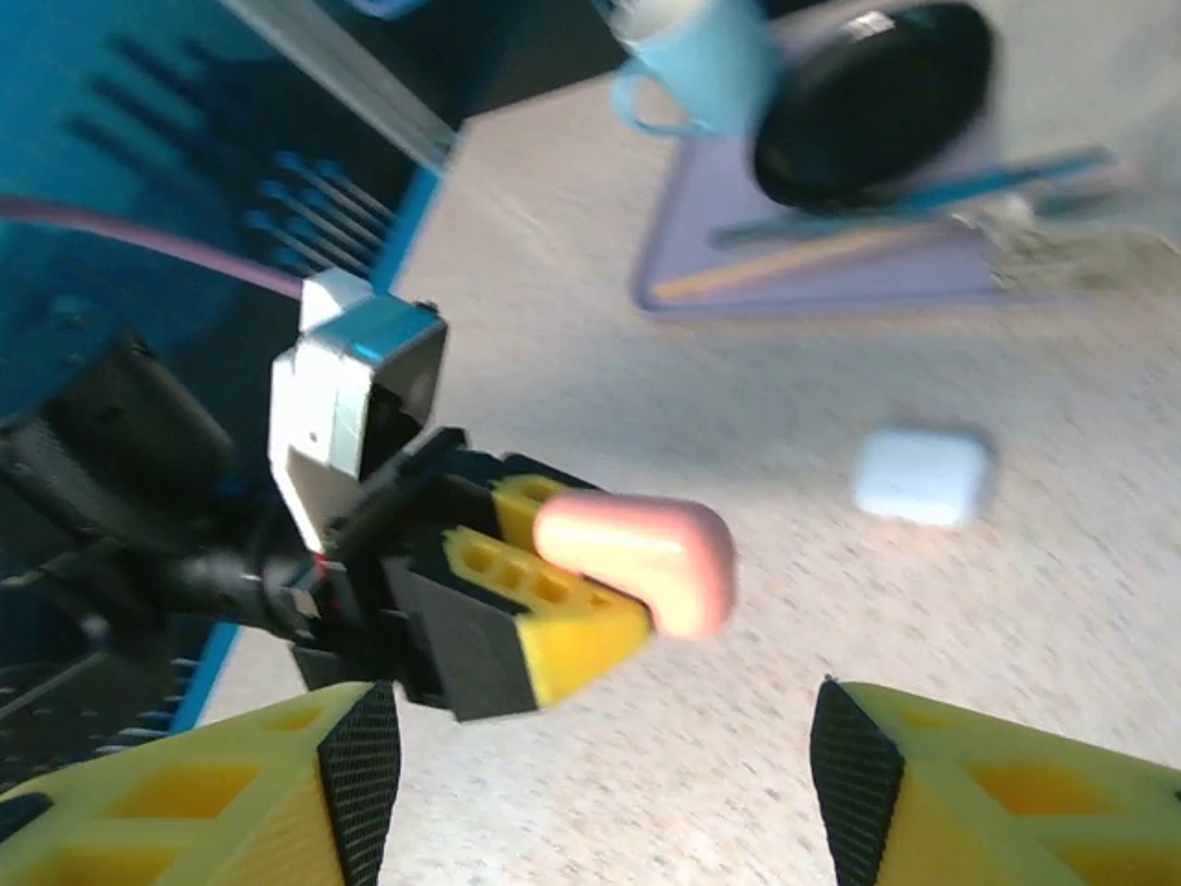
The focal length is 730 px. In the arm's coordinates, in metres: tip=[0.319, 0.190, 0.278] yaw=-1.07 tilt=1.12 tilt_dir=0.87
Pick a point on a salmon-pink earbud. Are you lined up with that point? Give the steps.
Salmon-pink earbud: at (661, 552)
Going straight down, the gripper lands at: (1018, 818)
Error right in the image ≈ -0.038 m
Error up in the image ≈ 0.058 m
Image right, in the arm's axes = (cos(yaw), sin(yaw)) = (cos(-1.07), sin(-1.07)) = (0.480, -0.877)
Image up, in the arm's axes = (-sin(yaw), cos(yaw)) = (0.877, 0.480)
Move = error right · image right + error up · image up = -0.038 · (0.480, -0.877) + 0.058 · (0.877, 0.480) = (0.033, 0.061) m
New position = tip + move = (0.319, 0.190) + (0.033, 0.061) = (0.352, 0.251) m
Length of the move = √(0.033² + 0.061²) = 0.069 m
Lined up (within 0.02 m)? 0.069 ≥ 0.02, so no
